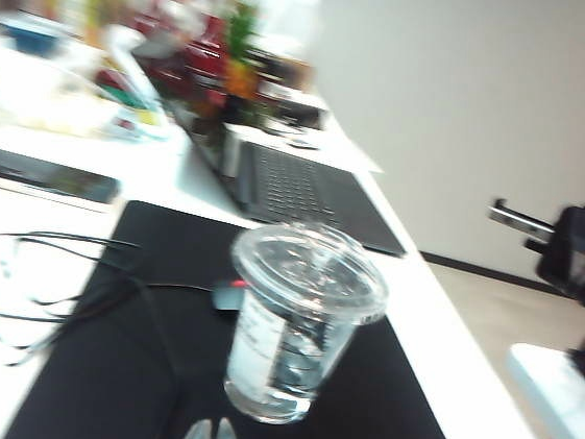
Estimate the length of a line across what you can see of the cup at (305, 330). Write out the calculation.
Actual size ≈ 13.2 cm
Endpoints: (301, 418), (312, 223)
Size in pixels = √((312 − 301)² + (418 − 223)²) = 195 px
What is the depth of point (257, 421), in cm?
30.3
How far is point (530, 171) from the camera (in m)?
2.13
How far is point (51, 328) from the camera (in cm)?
32.9
